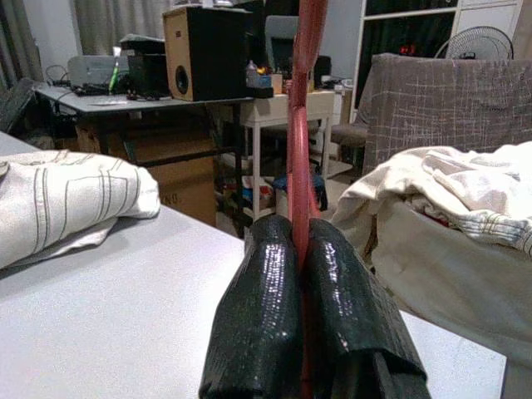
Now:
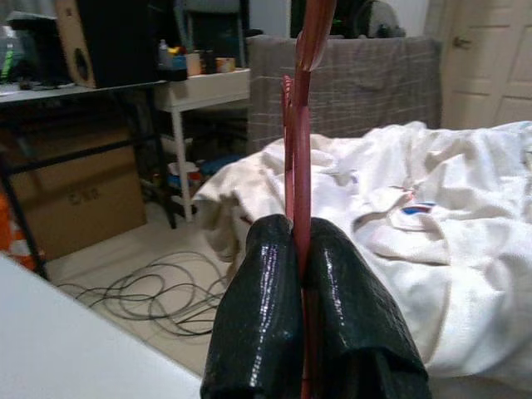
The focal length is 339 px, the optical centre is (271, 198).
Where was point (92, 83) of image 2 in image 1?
[190, 96]
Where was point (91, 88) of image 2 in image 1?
[187, 101]
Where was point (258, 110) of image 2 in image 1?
[380, 122]
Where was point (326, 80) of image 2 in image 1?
[448, 97]
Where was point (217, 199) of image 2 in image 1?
[376, 196]
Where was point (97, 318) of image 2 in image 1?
hidden
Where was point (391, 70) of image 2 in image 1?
[517, 90]
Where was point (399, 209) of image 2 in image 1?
out of view
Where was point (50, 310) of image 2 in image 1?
hidden
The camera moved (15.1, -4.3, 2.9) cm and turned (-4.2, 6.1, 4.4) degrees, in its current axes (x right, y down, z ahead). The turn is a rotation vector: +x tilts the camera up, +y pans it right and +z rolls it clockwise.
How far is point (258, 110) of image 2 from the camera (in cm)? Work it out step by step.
Match in image 1: (380, 122)
Lens distortion: small
With the camera's turn undone = (380, 122) rotated by (4.2, -6.1, -4.4) degrees = (336, 91)
Disparity in x = 336 - 258 = 78 px
Pixels from centre = 336 - 271 = 65 px
Depth = (focal length · move right - pixels from centre · move ahead) / disparity = (339 · 15.1 - 65 · 2.9) / 78 = (5118.9 - 188.5) / 78 = 4930.4 / 78 = 63.2 cm
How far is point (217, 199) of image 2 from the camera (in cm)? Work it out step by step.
Match in image 1: (376, 196)
Lens distortion: small
With the camera's turn undone = (376, 196) rotated by (4.2, -6.1, -4.4) degrees = (337, 165)
Disparity in x = 337 - 217 = 120 px
Pixels from centre = 337 - 271 = 66 px
Depth = (focal length · move right - pixels from centre · move ahead) / disparity = (339 · 15.1 - 66 · 2.9) / 120 = (5118.9 - 191.4) / 120 = 4927.5 / 120 = 41.1 cm
